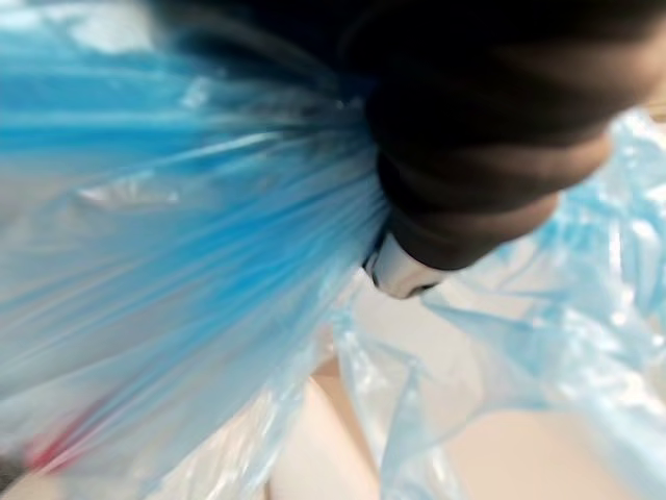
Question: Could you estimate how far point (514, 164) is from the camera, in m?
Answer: 0.083 meters or so.

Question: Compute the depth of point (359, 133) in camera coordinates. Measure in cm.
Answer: 10.7 centimeters or so.

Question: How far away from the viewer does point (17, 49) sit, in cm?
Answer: The camera is 7.7 centimeters from point (17, 49).

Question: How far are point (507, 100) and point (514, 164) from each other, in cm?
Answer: Somewhere around 1.8 centimeters.

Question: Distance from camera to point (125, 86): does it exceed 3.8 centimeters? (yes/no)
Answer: yes

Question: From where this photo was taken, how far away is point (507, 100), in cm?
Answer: I'd estimate 7.0 centimeters.

